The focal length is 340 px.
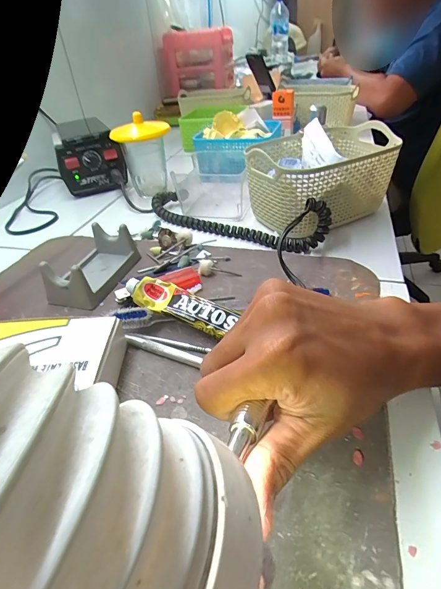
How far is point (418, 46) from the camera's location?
31.93 inches

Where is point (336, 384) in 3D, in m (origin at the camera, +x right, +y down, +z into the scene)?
(0.051, 0.040, 0.153)

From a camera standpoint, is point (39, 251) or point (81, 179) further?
point (81, 179)

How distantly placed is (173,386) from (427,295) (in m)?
1.429

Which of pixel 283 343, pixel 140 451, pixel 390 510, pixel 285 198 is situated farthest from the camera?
pixel 285 198

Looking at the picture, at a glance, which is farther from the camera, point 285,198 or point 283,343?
point 285,198

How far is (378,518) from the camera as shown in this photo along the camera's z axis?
0.551 ft

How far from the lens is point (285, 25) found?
147.2 cm

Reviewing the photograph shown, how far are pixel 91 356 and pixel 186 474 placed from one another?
16.8 centimetres

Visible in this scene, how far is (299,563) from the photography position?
15.6 centimetres

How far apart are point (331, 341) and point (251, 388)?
4.4 cm

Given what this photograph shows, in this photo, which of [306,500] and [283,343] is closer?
[283,343]

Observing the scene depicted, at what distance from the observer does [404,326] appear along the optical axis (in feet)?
0.652

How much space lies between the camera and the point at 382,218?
422 mm

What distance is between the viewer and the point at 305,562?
157 mm

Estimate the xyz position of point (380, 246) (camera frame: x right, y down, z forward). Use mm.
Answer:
(178, -53, 381)

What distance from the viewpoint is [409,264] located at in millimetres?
1512

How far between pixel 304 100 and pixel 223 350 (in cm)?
70.4

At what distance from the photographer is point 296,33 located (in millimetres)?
1841

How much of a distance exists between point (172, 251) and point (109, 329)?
0.518 ft

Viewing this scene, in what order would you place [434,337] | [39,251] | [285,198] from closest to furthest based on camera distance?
[434,337]
[285,198]
[39,251]

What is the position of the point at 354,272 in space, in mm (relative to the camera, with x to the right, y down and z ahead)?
(129, -21, 330)

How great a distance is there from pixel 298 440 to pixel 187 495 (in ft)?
0.294
